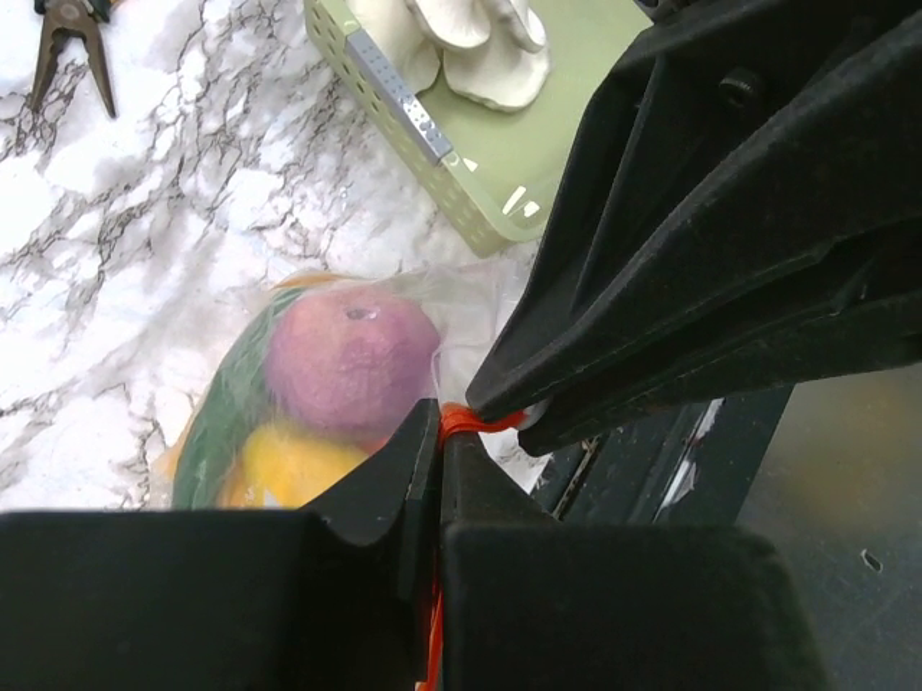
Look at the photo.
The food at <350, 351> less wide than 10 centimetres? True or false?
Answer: true
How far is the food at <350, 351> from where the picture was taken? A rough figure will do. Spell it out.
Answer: twenty-one centimetres
